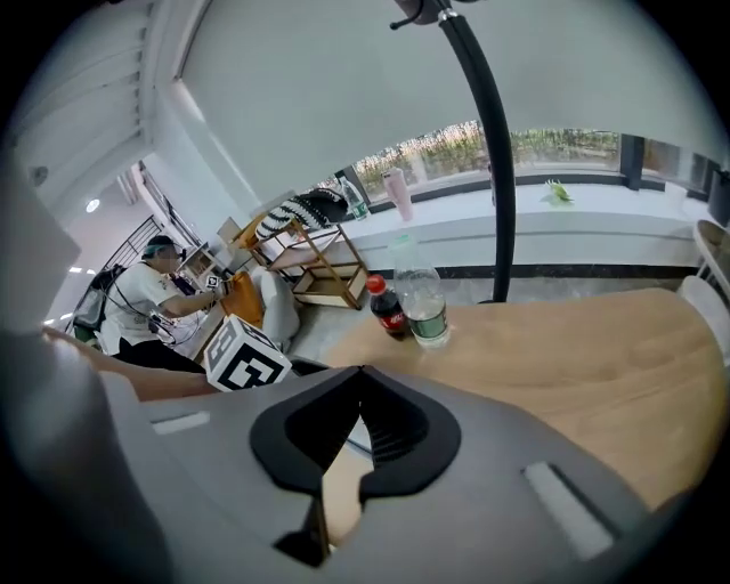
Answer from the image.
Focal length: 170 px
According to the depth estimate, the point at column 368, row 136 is 28.0 in from the camera.
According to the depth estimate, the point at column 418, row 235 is 32.8 in from the camera.
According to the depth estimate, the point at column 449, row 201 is 32.3 in from the camera.
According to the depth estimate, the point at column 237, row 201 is 48.5 in from the camera.
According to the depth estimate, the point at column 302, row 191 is 44.5 in from the camera.
